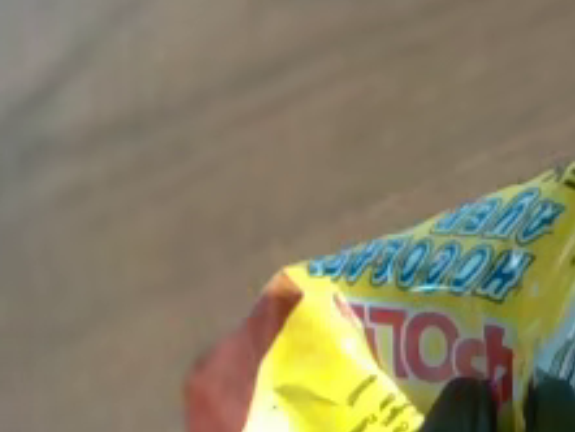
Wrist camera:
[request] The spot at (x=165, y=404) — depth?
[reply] Estimated at 45.7 centimeters.
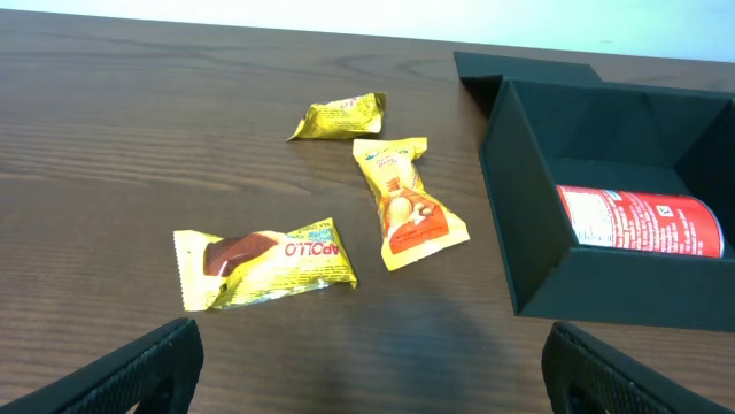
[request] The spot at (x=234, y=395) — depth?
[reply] Estimated at 20.5 centimeters.
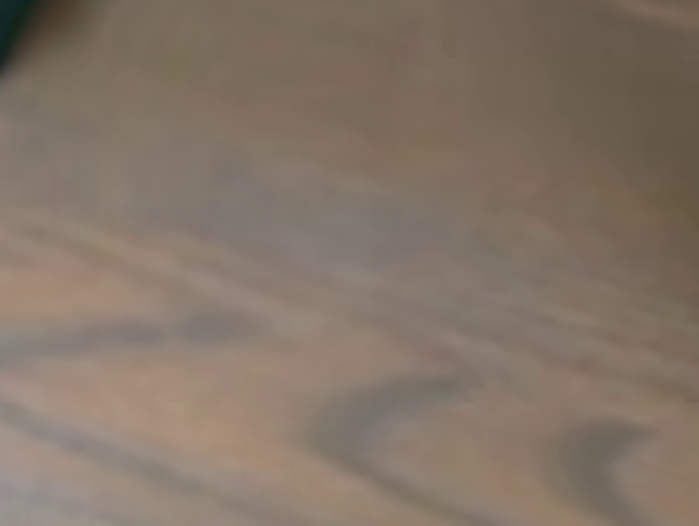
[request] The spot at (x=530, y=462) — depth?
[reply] Estimated at 45.7 centimeters.
